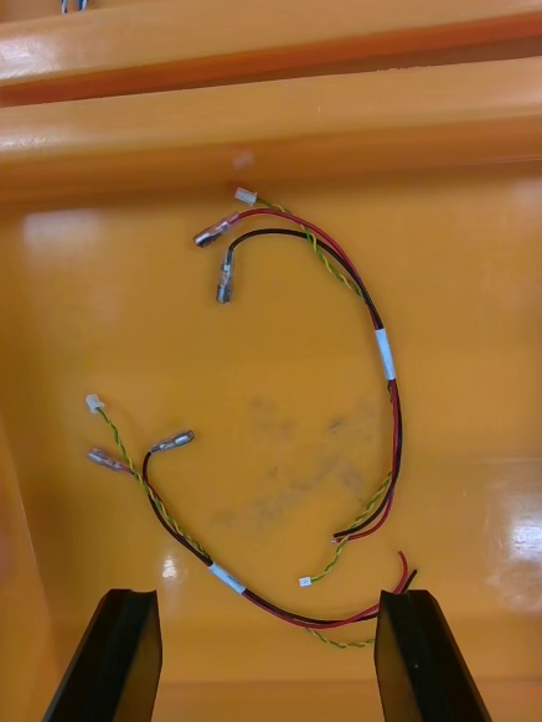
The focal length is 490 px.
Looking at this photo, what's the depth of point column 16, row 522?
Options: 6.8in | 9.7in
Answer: 9.7in
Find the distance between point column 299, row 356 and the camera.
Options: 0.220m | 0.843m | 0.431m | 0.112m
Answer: 0.220m
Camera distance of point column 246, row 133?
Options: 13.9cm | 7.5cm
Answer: 13.9cm
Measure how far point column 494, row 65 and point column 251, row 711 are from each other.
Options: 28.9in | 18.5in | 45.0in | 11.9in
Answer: 11.9in
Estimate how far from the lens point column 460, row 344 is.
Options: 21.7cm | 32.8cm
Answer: 21.7cm
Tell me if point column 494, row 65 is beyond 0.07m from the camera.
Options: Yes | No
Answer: Yes
